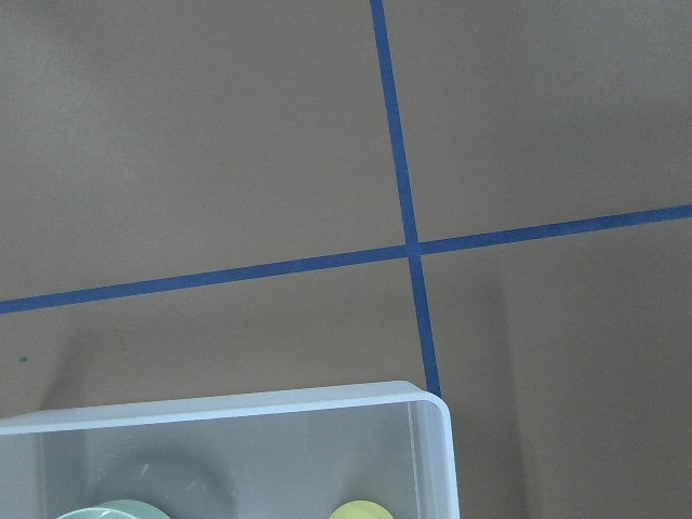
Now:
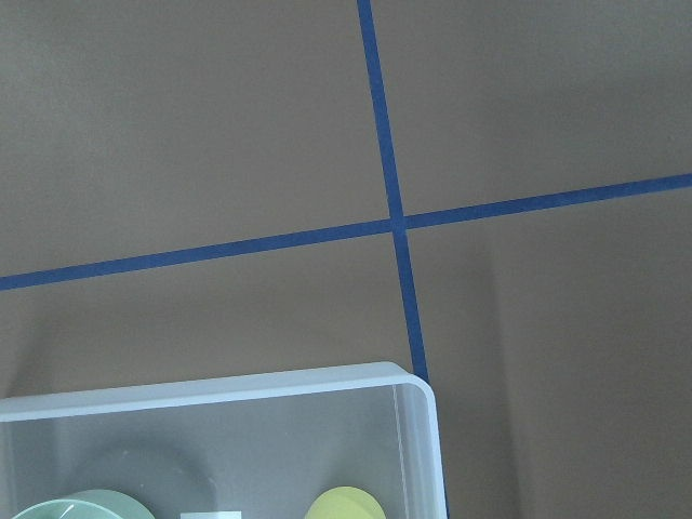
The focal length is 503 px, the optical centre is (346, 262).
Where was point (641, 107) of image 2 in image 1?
[643, 142]
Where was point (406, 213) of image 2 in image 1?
[421, 240]
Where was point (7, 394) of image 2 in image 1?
[40, 407]
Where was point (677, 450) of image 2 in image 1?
[682, 470]
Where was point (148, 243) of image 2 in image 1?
[178, 265]
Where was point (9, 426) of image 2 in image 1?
[41, 437]
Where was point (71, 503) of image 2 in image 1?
[103, 511]
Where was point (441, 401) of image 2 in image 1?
[454, 418]
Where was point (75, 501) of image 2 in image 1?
[105, 509]
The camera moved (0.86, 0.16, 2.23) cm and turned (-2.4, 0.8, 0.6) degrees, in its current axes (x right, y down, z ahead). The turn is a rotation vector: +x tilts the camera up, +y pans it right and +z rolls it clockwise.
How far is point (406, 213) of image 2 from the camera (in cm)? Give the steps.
Match in image 1: (421, 240)
Lens distortion: small
Corrected for the turn = (421, 240) rotated by (2.4, -0.8, -0.6) degrees = (414, 218)
Shift in x = 414 - 406 = 8 px, too small to triangulate
Depth ≈ 37.5 cm
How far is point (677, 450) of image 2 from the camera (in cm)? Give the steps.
Match in image 1: (682, 470)
Lens distortion: small
Corrected for the turn = (682, 470) rotated by (2.4, -0.8, -0.6) degrees = (669, 441)
Shift in y = 441 - 450 = -9 px, too small to triangulate
Depth ≈ 36.3 cm
